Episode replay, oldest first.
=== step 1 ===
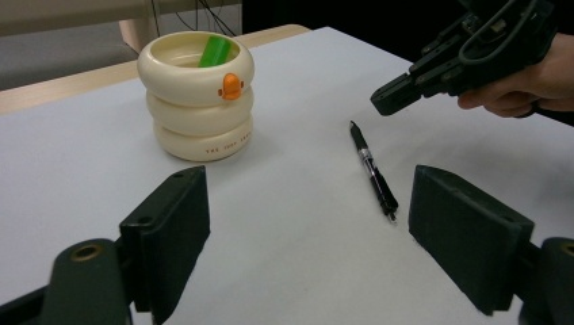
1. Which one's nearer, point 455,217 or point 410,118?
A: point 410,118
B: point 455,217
B
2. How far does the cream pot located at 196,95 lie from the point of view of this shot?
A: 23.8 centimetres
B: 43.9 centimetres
A
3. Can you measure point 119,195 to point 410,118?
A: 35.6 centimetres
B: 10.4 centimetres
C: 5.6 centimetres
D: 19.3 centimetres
A
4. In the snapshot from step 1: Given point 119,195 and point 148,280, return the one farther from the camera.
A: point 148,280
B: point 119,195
B
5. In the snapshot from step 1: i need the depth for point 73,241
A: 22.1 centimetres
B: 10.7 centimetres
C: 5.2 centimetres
A
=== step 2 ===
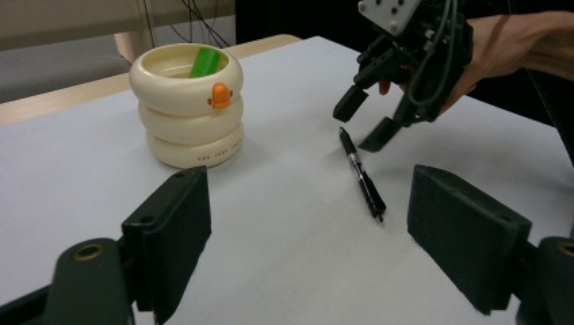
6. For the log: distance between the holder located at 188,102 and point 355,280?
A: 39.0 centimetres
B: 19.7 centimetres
B
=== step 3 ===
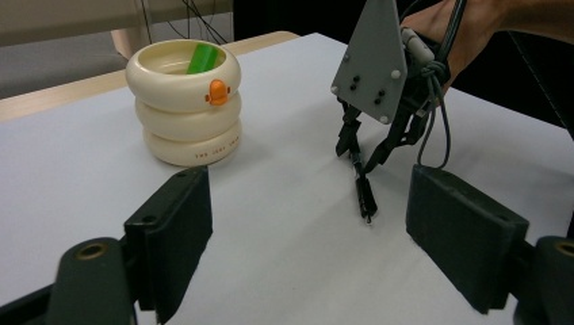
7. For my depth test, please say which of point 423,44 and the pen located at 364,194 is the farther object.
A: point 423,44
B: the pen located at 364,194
B
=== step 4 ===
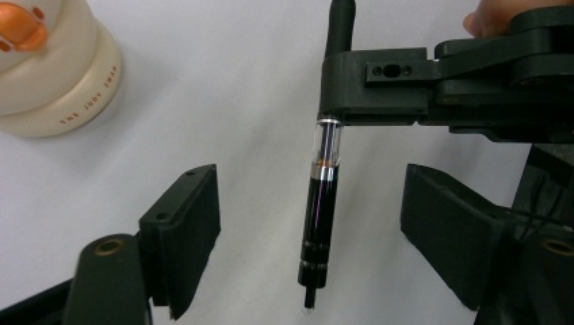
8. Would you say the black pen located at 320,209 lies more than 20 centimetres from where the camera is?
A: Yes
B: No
B
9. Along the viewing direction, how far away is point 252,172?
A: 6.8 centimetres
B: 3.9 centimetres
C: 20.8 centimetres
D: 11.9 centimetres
C
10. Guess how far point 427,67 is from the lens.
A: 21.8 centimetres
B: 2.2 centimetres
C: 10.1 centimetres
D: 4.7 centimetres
C
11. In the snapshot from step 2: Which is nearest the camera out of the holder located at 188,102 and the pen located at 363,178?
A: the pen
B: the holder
B
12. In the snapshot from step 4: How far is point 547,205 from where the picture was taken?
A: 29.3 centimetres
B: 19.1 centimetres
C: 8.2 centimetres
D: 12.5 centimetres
A
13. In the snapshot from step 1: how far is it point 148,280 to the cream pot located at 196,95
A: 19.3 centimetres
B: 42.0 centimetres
A
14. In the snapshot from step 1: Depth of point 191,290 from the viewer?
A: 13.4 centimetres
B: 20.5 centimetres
B
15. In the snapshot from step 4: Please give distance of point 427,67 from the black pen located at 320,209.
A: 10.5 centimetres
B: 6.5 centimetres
B
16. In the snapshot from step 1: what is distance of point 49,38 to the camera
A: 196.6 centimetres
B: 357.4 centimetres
A
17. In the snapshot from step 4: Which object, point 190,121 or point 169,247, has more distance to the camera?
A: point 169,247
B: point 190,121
B
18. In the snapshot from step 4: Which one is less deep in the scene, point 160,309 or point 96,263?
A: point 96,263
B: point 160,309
A
